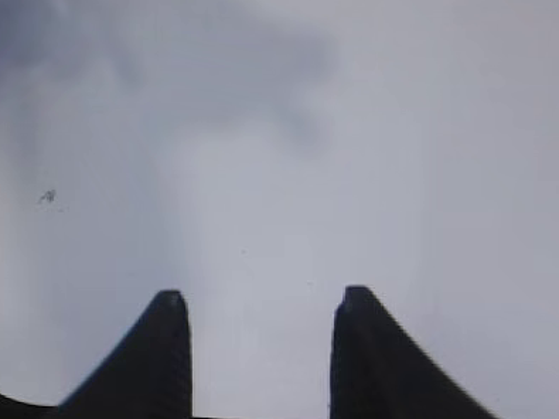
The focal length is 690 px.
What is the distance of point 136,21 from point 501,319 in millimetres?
226

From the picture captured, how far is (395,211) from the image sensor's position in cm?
33.7

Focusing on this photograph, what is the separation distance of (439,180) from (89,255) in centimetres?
17.1

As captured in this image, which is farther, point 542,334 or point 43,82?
point 542,334

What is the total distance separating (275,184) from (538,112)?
0.434ft

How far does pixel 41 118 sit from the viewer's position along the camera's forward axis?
0.321 m

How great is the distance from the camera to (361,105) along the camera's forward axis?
33.2 cm

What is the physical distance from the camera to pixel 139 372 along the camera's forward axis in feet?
0.296

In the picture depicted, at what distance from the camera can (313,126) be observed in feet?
1.085

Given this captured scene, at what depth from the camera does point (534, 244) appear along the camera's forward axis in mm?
343

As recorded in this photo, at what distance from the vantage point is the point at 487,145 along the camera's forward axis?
0.338 m

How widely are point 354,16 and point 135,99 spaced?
11.2 cm

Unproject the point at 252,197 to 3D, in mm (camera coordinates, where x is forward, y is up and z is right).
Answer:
(331, 6, -13)

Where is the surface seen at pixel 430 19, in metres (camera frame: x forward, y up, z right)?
(0.331, 0.092, 0.073)

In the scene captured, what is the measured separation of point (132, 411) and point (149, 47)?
0.264m

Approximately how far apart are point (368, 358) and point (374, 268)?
247mm

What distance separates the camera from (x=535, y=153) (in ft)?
1.115

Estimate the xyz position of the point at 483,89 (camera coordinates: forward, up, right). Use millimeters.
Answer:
(336, 58, 98)

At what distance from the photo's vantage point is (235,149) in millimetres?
329
